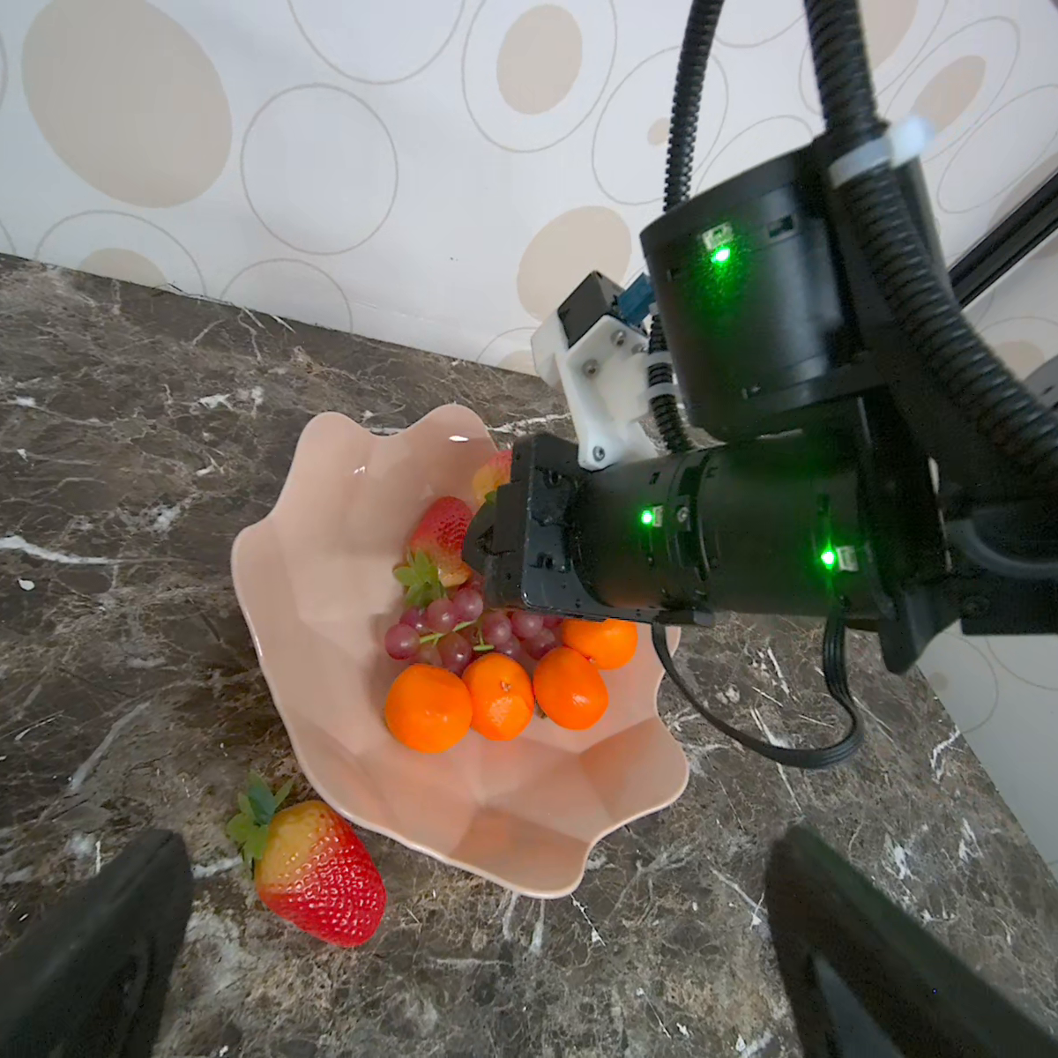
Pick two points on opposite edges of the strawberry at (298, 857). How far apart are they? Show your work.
Real size: about 7.2 cm
Endpoints: (236, 815), (382, 915)
Apparent size = sqrt((382 - 236)^2 + (915 - 815)^2) = 177 px
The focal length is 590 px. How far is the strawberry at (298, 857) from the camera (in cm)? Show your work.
Depth = focal length * real size / apparent size = 590 * 7.2 / 177 = 24.0 cm
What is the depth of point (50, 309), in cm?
35.7
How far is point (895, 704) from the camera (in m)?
0.55
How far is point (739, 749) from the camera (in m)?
0.42
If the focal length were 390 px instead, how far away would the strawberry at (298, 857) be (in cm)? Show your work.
Depth = focal length * real size / apparent size = 390 * 7.2 / 177 = 15.9 cm
